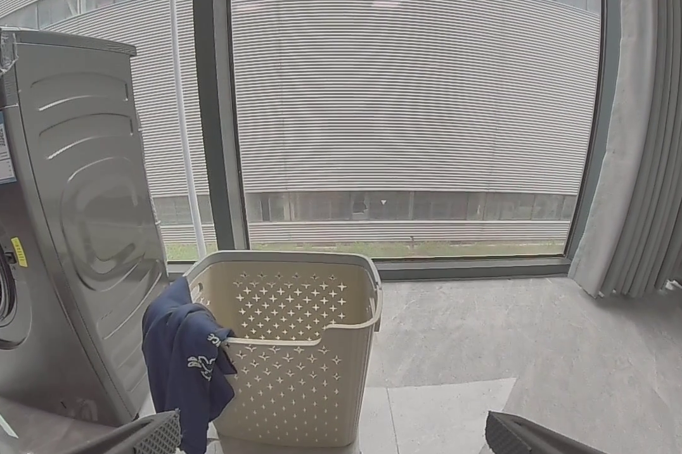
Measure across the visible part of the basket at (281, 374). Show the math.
Physical size: about 41.5 cm
Edges: (280, 445), (284, 252)
Size in the image = sqrt((284 - 280)^2 + (445 - 252)^2) = 193 px
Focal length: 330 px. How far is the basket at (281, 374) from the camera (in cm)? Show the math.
Distance = focal length * physical size / size in the image = 330 * 41.5 / 193 = 71.0 cm
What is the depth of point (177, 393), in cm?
49.2
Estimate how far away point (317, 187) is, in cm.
119.9
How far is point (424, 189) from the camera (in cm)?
120.7
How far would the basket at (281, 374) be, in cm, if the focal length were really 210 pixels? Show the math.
Distance = focal length * physical size / size in the image = 210 * 41.5 / 193 = 45.2 cm
